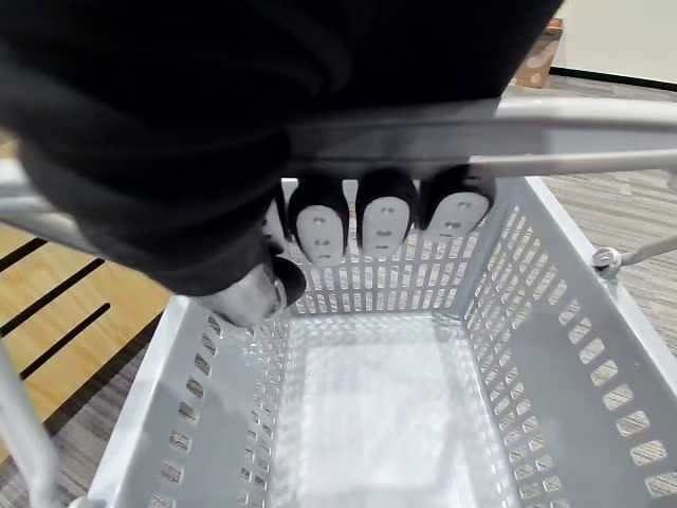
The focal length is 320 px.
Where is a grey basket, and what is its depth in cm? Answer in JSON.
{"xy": [471, 373], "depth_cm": 35.0}
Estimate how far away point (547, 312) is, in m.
0.223
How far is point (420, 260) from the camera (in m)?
0.335
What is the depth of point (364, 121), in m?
0.071
